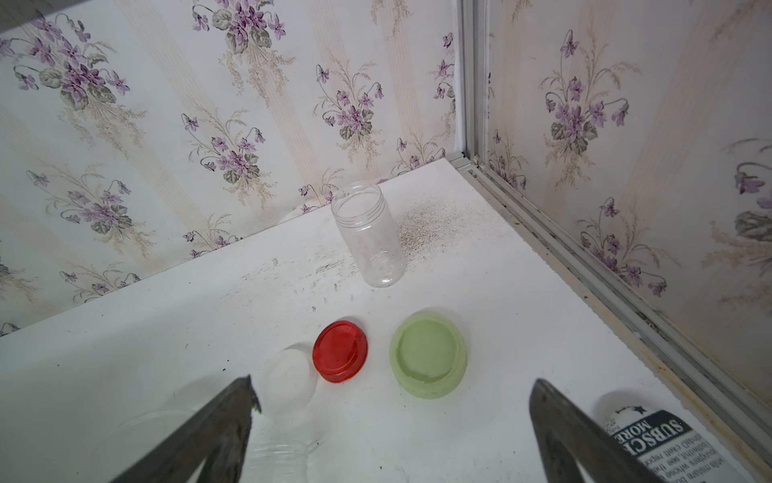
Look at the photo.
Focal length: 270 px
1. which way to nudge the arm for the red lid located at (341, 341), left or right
left
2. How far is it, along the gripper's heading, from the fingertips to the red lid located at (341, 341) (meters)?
0.169 metres
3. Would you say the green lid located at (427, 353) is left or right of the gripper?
right
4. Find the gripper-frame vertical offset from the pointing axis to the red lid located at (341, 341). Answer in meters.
0.150 metres down
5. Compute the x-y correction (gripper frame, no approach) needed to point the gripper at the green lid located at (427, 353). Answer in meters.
0.040 metres to the right; 0.141 metres down
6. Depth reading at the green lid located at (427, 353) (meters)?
0.288 metres
